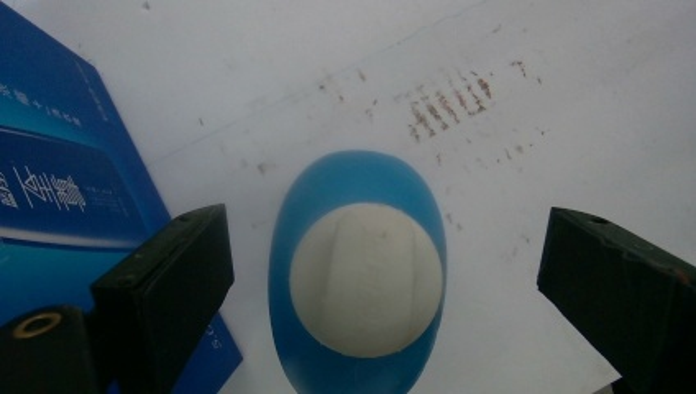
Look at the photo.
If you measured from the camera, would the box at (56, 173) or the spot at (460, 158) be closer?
box at (56, 173)
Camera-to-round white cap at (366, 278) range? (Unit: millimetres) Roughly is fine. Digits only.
67
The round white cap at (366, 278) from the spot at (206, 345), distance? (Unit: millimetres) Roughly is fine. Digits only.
185
